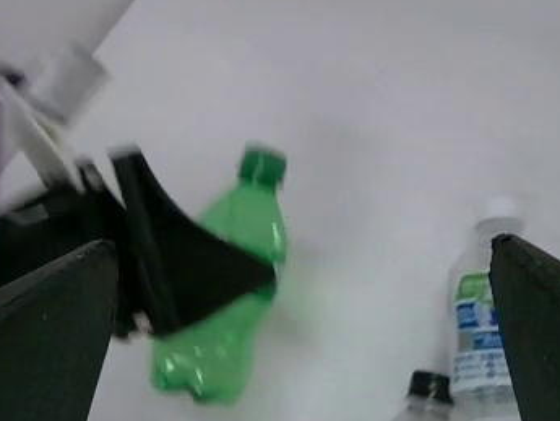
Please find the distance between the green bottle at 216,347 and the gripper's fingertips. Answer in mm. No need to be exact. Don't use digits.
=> two hundred forty-one millimetres
